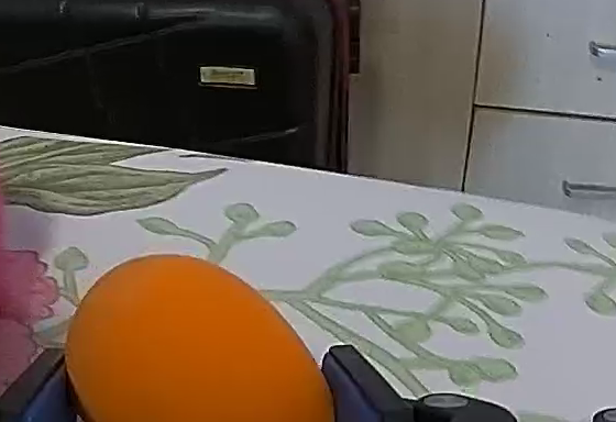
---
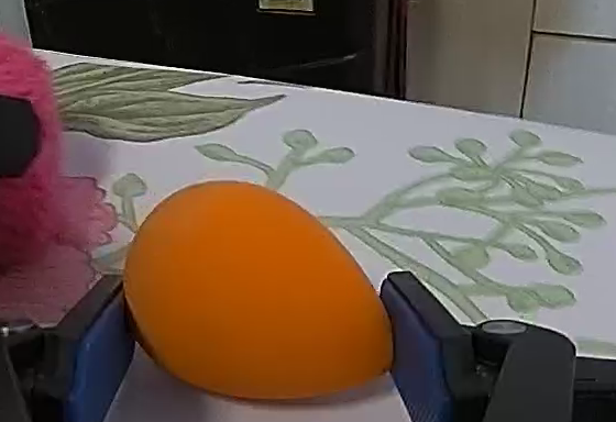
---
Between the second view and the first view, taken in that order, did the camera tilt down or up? Up.
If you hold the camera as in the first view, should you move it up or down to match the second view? Down.
